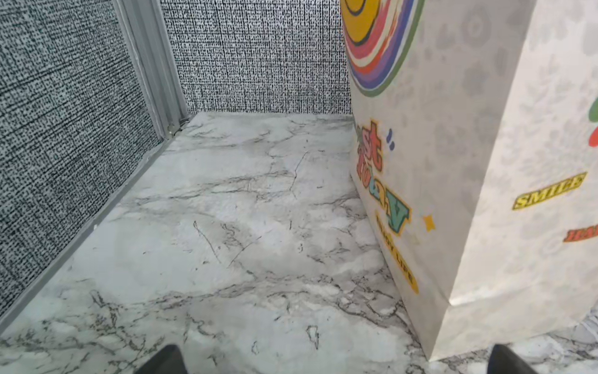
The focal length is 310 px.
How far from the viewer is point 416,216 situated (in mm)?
165

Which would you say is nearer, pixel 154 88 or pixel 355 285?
pixel 355 285

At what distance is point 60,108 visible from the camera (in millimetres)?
361

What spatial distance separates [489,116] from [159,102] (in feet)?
1.666

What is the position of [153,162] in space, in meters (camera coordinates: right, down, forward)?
(-0.177, -0.028, 0.402)

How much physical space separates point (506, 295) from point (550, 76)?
0.373 ft

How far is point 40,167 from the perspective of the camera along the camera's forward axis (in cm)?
33.9

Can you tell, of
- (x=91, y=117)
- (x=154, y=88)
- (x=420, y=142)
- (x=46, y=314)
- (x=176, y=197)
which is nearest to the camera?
(x=420, y=142)

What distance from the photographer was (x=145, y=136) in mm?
505

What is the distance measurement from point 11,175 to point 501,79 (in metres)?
0.392

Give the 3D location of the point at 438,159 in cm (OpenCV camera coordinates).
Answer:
(6.4, -1.2, 13.3)

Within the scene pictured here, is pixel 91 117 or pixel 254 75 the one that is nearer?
pixel 91 117

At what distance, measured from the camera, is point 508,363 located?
76mm

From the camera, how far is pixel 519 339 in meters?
0.186

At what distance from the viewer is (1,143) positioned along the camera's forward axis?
304 mm

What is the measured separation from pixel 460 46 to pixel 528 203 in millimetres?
67

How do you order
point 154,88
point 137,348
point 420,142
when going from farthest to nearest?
point 154,88 → point 137,348 → point 420,142

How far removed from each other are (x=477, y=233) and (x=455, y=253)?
1.6 cm

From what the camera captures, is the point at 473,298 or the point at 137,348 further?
the point at 137,348

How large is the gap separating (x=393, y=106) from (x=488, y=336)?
143mm

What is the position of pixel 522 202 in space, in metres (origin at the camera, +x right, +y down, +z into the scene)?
(0.094, 0.006, 0.118)

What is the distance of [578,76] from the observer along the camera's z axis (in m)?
0.091

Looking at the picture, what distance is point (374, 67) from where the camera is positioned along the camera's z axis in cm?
17.6
